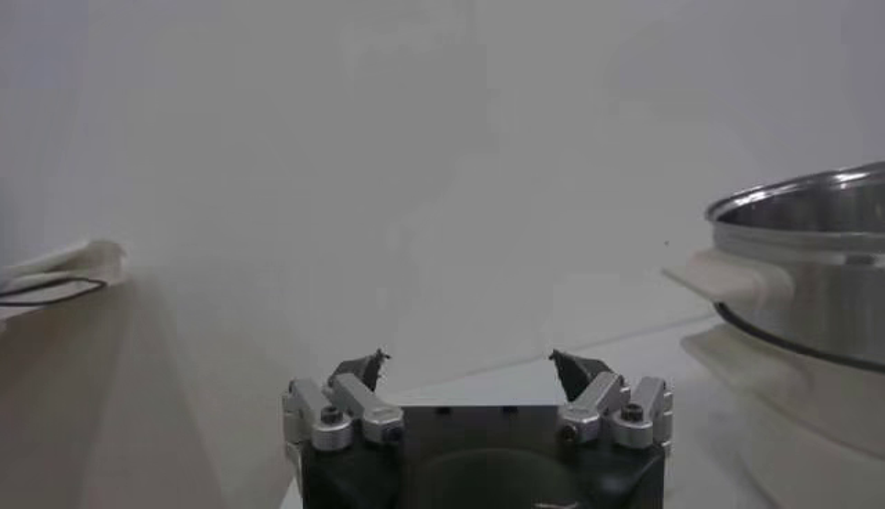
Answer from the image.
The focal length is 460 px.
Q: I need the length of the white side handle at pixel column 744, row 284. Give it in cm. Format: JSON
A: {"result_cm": 7.0}
